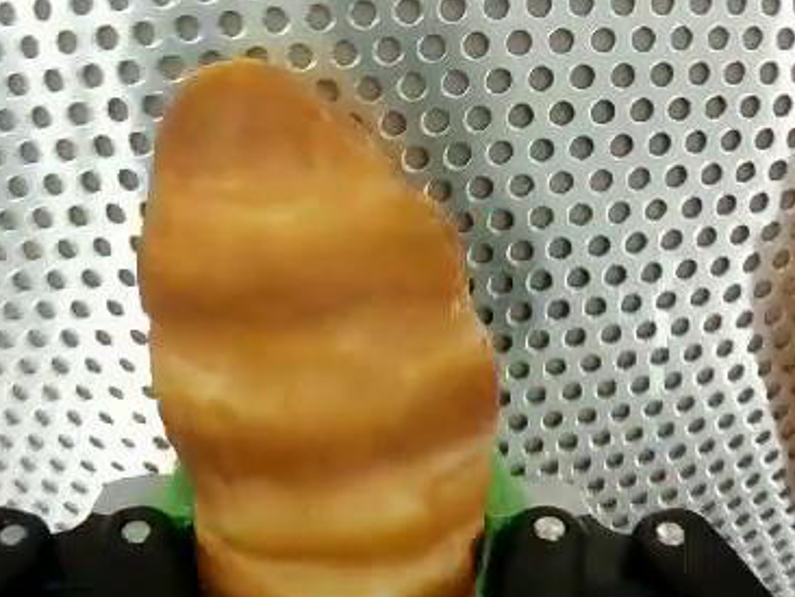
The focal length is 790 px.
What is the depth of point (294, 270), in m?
0.095
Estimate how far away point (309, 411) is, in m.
0.094
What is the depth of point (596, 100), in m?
0.145
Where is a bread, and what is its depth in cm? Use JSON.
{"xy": [324, 374], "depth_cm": 9.5}
